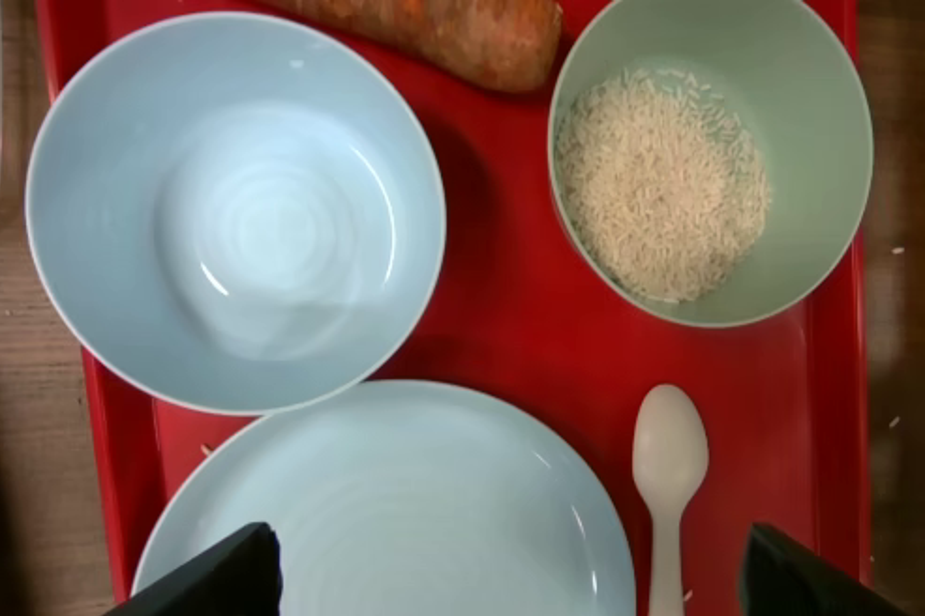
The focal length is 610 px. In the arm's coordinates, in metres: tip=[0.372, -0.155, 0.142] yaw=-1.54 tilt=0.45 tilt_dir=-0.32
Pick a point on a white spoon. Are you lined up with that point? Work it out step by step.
White spoon: at (670, 459)
Going straight down, the gripper lands at: (452, 415)
Error right in the picture ≈ 0.090 m
Error up in the picture ≈ -0.021 m
Picture right, in the arm's axes = (cos(yaw), sin(yaw)) = (cos(-1.54), sin(-1.54)) = (0.031, -1.000)
Picture up, in the arm's axes = (-sin(yaw), cos(yaw)) = (1.000, 0.031)
Move = error right * picture right + error up * picture up = 0.090 * (0.031, -1.000) + (-0.021) * (1.000, 0.031) = (-0.018, -0.091) m
New position = tip + move = (0.372, -0.155) + (-0.018, -0.091) = (0.354, -0.246) m
Distance to move = sqrt((-0.018)^2 + (-0.091)^2) = 0.093 m
Lined up (within 0.02 m)? 0.093 >= 0.02, so no
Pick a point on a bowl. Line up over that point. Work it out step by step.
Bowl: at (237, 215)
Going straight down, the gripper lands at: (452, 415)
Error right in the picture ≈ -0.079 m
Error up in the picture ≈ 0.073 m
Picture right, in the arm's axes = (cos(yaw), sin(yaw)) = (cos(-1.54), sin(-1.54)) = (0.031, -1.000)
Picture up, in the arm's axes = (-sin(yaw), cos(yaw)) = (1.000, 0.031)
Move = error right * picture right + error up * picture up = -0.079 * (0.031, -1.000) + 0.073 * (1.000, 0.031) = (0.071, 0.081) m
New position = tip + move = (0.372, -0.155) + (0.071, 0.081) = (0.443, -0.074) m
Distance to move = sqrt(0.071^2 + 0.081^2) = 0.108 m
Lined up before moving (within 0.02 m)? 0.108 >= 0.02, so no
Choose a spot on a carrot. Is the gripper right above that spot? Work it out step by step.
Carrot: at (486, 38)
Going straight down, the gripper lands at: (452, 415)
Error right in the picture ≈ 0.009 m
Error up in the picture ≈ 0.130 m
Picture right, in the arm's axes = (cos(yaw), sin(yaw)) = (cos(-1.54), sin(-1.54)) = (0.031, -1.000)
Picture up, in the arm's axes = (-sin(yaw), cos(yaw)) = (1.000, 0.031)
Move = error right * picture right + error up * picture up = 0.009 * (0.031, -1.000) + 0.130 * (1.000, 0.031) = (0.130, -0.005) m
New position = tip + move = (0.372, -0.155) + (0.130, -0.005) = (0.502, -0.160) m
Distance to move = sqrt(0.130^2 + (-0.005)^2) = 0.130 m
Lined up (within 0.02 m)? 0.130 >= 0.02, so no
